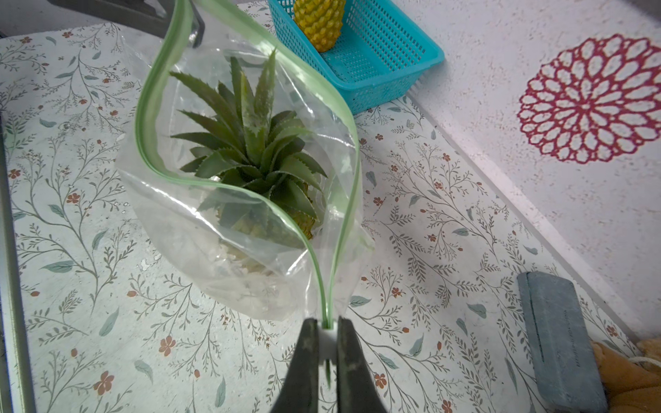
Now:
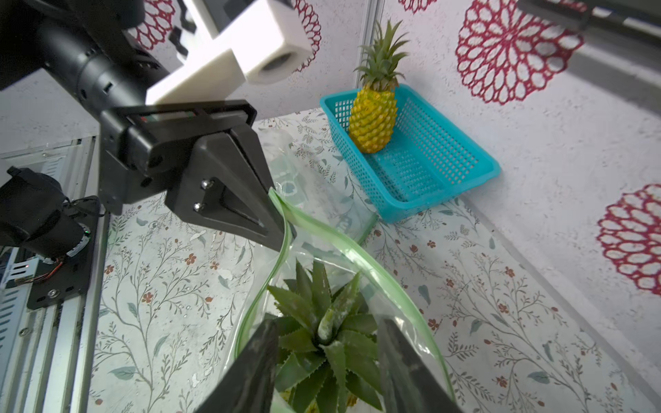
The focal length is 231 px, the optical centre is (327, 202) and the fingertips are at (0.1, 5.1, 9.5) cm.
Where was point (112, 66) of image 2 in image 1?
out of view
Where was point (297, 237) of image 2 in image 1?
[207, 31]
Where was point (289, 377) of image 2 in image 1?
[212, 168]
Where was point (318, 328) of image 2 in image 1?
[241, 120]
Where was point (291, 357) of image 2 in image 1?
[215, 153]
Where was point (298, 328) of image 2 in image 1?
[222, 128]
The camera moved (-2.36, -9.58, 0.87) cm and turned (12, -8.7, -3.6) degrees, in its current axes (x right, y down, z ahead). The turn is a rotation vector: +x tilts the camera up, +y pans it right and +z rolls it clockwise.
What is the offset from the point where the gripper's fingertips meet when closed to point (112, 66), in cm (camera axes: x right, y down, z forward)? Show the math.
Same point in image 1: out of view, so can't triangulate
Depth by eye ≈ 13.9 cm
Right of the camera ≈ -13.0 cm
Down from the camera ≈ -7.6 cm
From the fingertips = (right, down, depth) - fingertips = (-13.0, -7.6, 13.9) - (0.1, 5.1, 9.5) = (-13.1, -12.7, 4.4) cm
If I closed now, would that point be between the fingertips? no
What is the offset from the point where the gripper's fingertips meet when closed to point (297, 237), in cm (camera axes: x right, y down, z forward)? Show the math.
Same point in image 1: (207, 31)
Lens distortion: small, but non-square pixels can throw off triangulation
Depth by eye ≈ 16.7 cm
Right of the camera ≈ -2.2 cm
Down from the camera ≈ 2.3 cm
From the fingertips = (right, down, depth) - fingertips = (-2.2, 2.3, 16.7) - (0.1, 5.1, 9.5) = (-2.3, -2.8, 7.2) cm
If I closed now, would that point be between the fingertips? no
